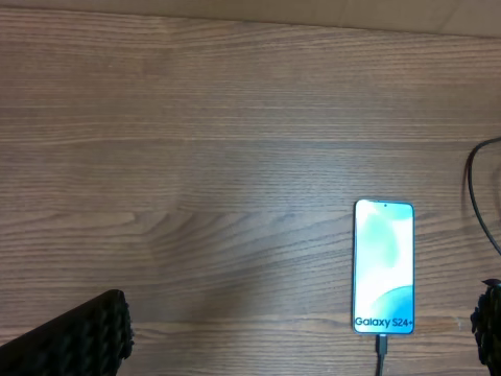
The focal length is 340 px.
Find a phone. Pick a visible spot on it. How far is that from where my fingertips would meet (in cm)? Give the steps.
Where the fingertips would meet: at (289, 308), depth ≈ 9.5 cm
Phone: at (383, 269), depth ≈ 41.1 cm
Forward = object depth - fingertip depth = 41.1 - 9.5 = 31.6 cm
Right of the fingertips ≈ 11.0 cm
Down from the fingertips ≈ 6.5 cm
Distance = √(forward² + right² + down²) = √(31.6² + 11.0² + 6.5²) = 34.1 cm
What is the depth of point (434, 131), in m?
0.457
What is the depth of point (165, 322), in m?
0.379
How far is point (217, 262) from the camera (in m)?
0.396
